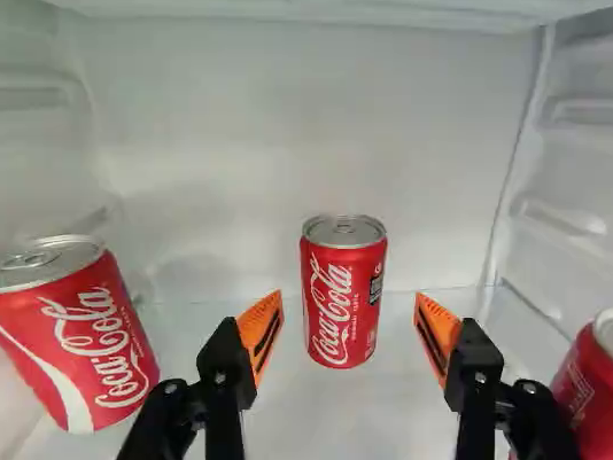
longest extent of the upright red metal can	11.0 centimeters
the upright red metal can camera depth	16.9 centimeters
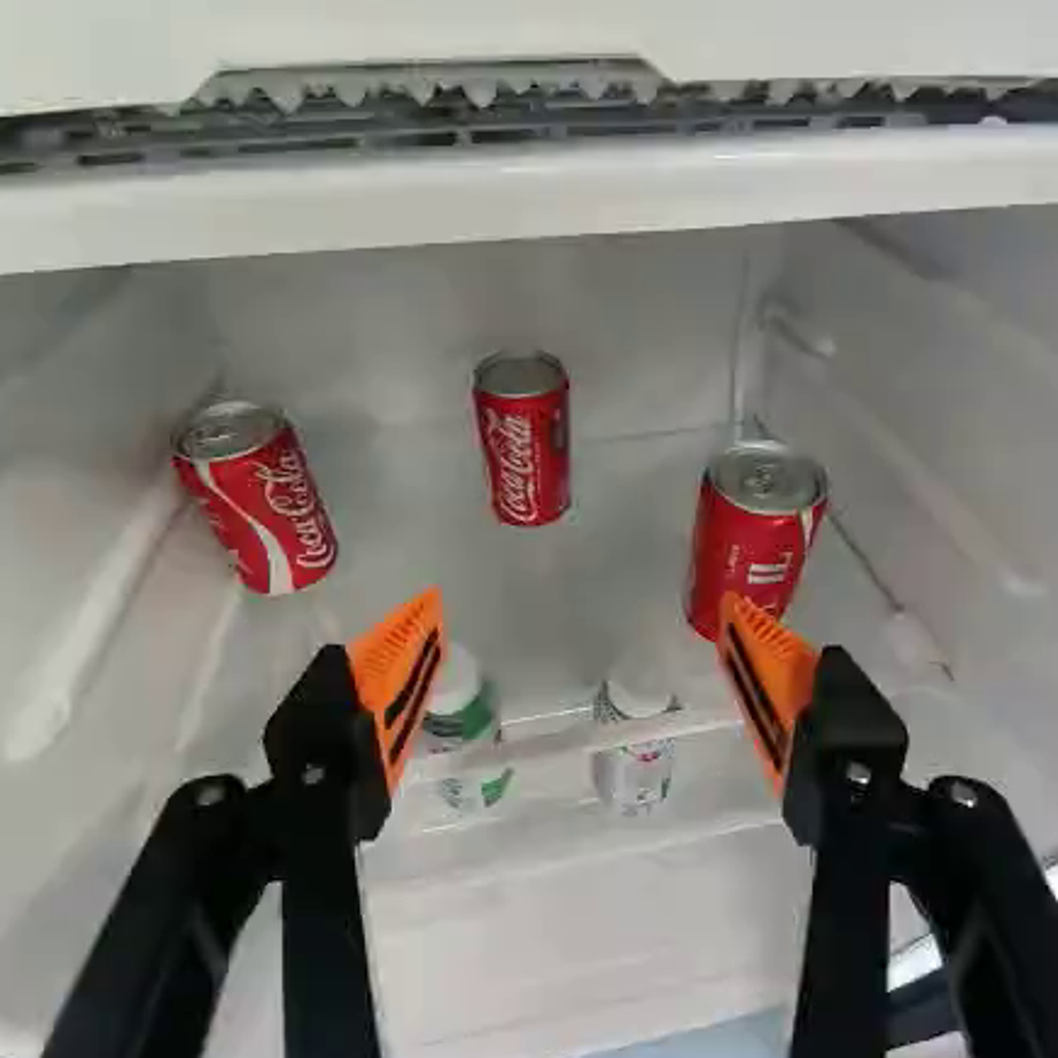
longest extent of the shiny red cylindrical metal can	11.0 centimeters
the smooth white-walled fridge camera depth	22.6 centimeters
